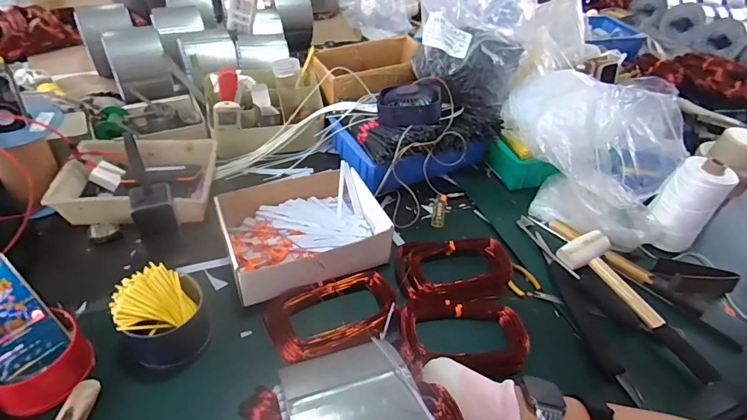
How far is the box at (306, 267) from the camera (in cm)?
68.2
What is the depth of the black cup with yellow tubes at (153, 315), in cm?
54.6
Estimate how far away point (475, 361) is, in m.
0.582
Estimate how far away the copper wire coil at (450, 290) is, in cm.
67.6
